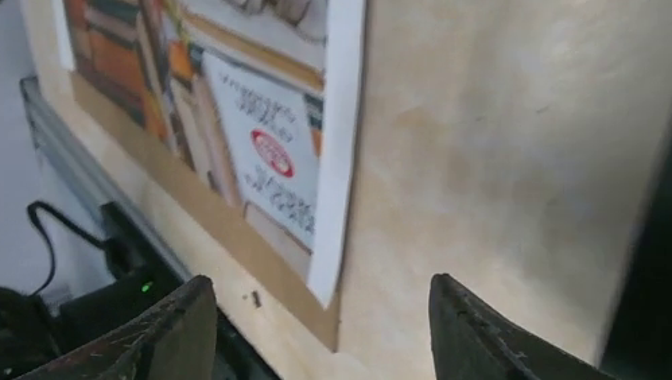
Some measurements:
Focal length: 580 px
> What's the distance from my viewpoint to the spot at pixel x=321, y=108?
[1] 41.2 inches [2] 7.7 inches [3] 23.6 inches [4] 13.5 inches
2
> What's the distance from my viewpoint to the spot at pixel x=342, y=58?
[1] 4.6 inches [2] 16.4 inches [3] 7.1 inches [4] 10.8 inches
3
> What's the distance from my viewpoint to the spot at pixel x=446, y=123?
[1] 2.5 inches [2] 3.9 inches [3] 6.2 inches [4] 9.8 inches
3
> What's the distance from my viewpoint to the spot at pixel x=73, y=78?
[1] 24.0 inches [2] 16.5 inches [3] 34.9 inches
2
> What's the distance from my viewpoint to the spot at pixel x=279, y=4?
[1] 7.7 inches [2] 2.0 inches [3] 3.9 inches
1
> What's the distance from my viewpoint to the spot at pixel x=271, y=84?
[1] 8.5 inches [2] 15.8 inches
1
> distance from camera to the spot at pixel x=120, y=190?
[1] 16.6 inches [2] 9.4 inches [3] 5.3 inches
1
